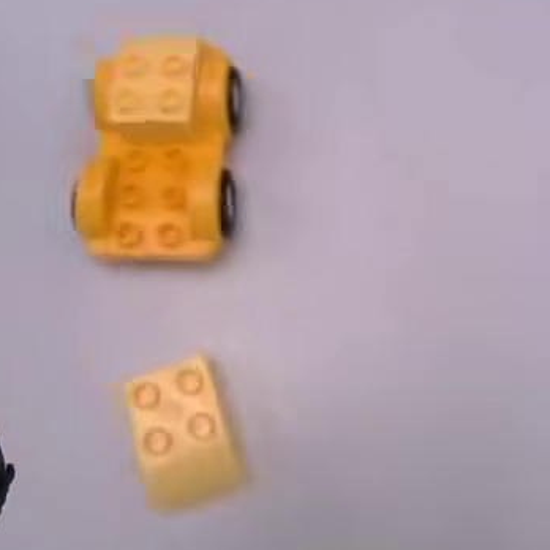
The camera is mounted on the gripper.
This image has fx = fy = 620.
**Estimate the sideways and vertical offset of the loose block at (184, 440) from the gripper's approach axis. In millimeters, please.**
left: 41 millimeters and down: 94 millimeters

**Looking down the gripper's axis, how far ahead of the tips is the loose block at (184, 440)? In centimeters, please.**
9.0 centimeters

